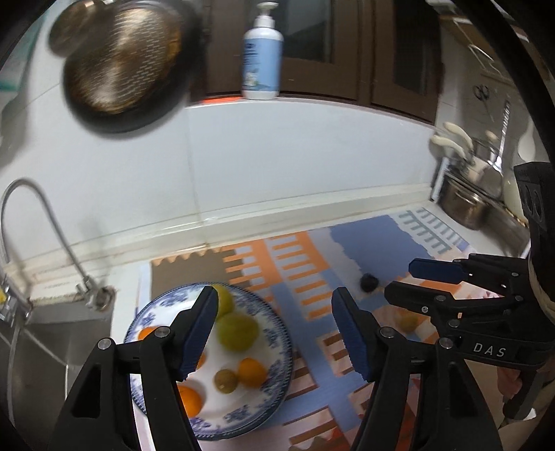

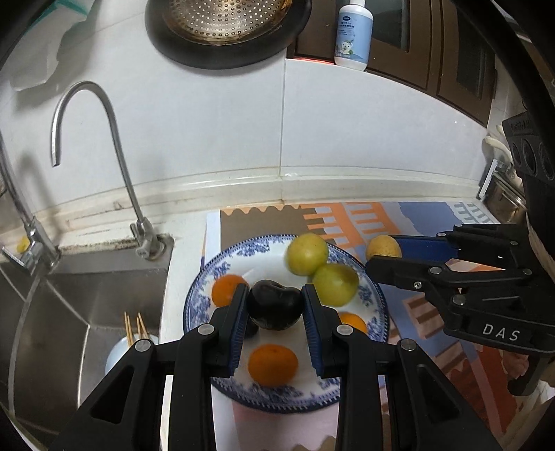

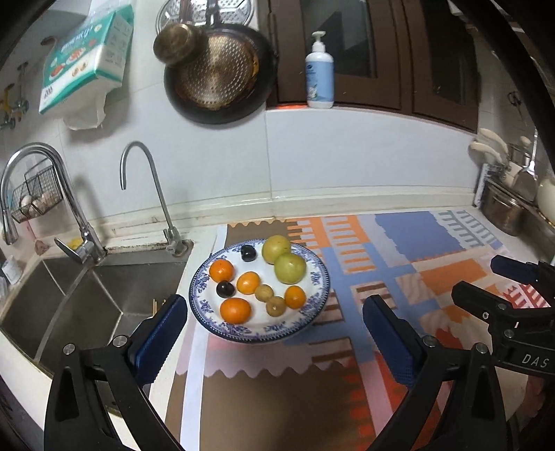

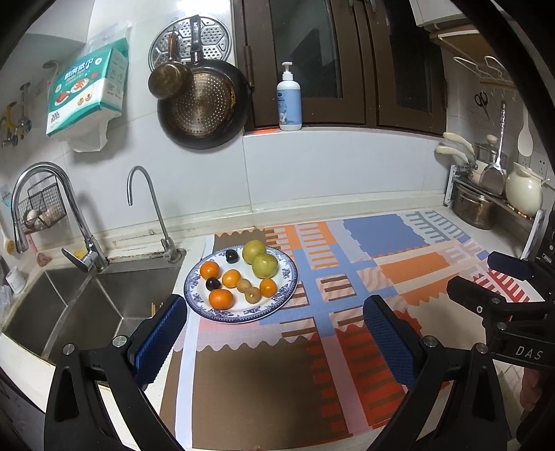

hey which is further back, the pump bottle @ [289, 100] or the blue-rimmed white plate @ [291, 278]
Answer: The pump bottle
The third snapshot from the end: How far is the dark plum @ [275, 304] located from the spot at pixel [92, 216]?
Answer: 419 millimetres
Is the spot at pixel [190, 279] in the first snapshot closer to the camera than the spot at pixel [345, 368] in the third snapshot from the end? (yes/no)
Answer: No
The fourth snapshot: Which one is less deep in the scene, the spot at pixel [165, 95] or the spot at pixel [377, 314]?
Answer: The spot at pixel [377, 314]
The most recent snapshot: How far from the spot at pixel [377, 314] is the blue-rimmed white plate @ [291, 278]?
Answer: 300 millimetres
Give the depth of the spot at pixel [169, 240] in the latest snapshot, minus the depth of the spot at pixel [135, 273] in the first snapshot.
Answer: 171 millimetres
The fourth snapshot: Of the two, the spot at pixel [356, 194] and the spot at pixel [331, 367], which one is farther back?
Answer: The spot at pixel [356, 194]
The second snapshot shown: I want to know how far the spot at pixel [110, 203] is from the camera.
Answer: 306 millimetres
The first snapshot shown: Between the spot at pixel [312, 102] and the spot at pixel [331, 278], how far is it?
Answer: 310 millimetres
